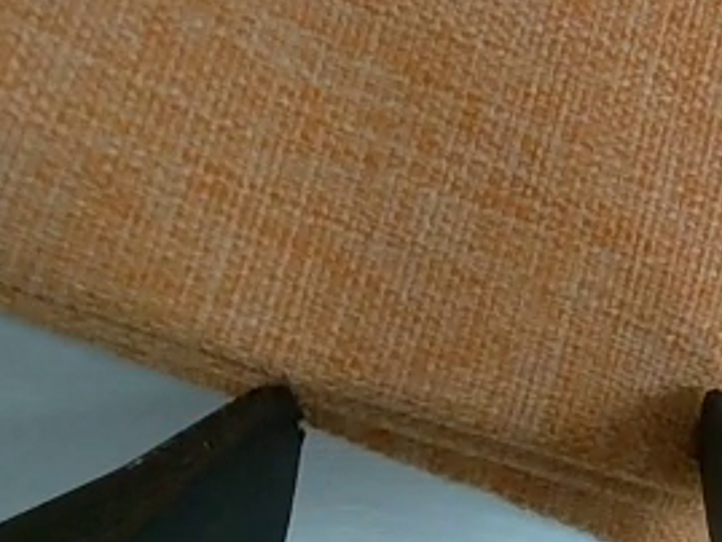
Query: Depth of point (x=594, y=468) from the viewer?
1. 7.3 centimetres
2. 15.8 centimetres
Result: 2. 15.8 centimetres
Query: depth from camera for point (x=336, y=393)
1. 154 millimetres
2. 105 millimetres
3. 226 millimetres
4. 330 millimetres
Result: 1. 154 millimetres
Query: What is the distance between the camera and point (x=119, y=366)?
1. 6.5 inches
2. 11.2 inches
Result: 1. 6.5 inches
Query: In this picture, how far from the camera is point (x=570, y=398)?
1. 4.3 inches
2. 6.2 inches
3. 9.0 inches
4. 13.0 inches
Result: 2. 6.2 inches
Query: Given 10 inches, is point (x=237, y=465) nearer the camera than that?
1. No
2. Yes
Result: 2. Yes
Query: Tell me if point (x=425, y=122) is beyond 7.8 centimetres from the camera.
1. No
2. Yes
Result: 2. Yes
